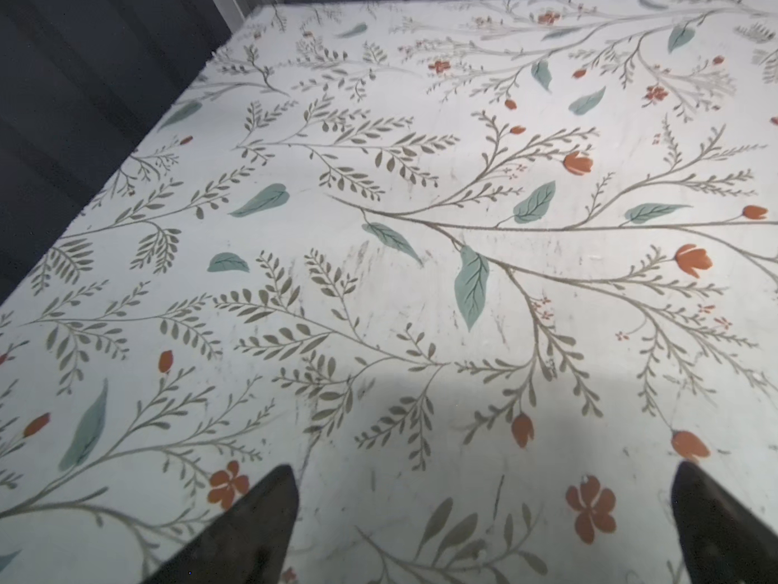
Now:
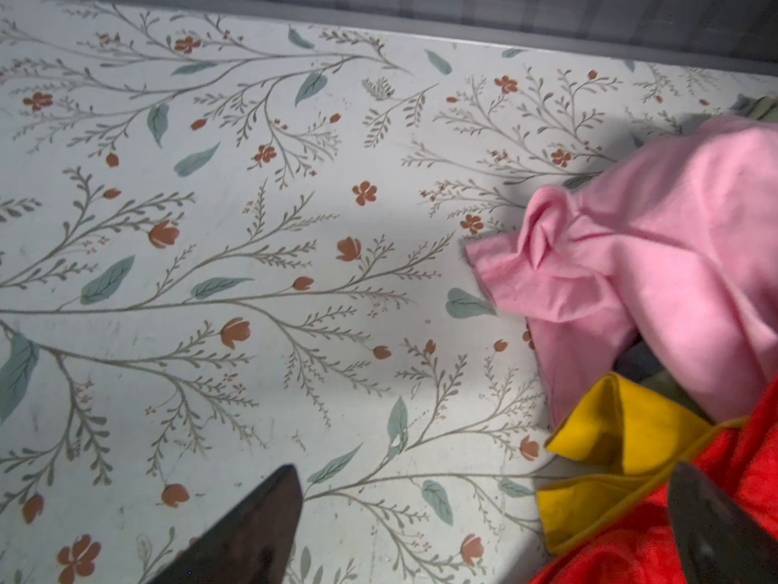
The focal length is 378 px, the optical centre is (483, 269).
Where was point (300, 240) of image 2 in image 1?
[730, 169]
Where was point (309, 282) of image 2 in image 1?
[762, 211]
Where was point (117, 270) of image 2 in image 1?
[542, 194]
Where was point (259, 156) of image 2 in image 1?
[649, 95]
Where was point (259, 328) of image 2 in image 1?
[720, 256]
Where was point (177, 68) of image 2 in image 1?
[546, 35]
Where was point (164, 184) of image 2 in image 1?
[564, 121]
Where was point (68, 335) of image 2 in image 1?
[511, 250]
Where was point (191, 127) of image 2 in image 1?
[574, 76]
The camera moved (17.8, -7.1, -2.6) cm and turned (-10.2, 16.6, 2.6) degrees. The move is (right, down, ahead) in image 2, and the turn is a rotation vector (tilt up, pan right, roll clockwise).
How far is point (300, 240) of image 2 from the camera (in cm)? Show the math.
In image 1: (730, 169)
Lens distortion: small
With the camera's turn undone = (730, 169) rotated by (10.2, -16.6, -2.6) degrees = (600, 103)
Shift in x = 600 − 300 = 300 px
Pixels from centre = 600 − 483 = 117 px
Depth = (focal length × move right − pixels from centre × move ahead) ÷ shift = (378 × 17.8 − 117 × (-2.6)) ÷ 300 = (6728.4 − (-304.2)) ÷ 300 = 7032.6 ÷ 300 = 23.4 cm
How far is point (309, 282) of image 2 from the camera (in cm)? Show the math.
In image 1: (762, 211)
Lens distortion: small
With the camera's turn undone = (762, 211) rotated by (10.2, -16.6, -2.6) degrees = (623, 144)
Shift in x = 623 − 309 = 314 px
Pixels from centre = 623 − 483 = 140 px
Depth = (focal length × move right − pixels from centre × move ahead) ÷ shift = (378 × 17.8 − 140 × (-2.6)) ÷ 314 = (6728.4 − (-364)) ÷ 314 = 7092.4 ÷ 314 = 22.6 cm
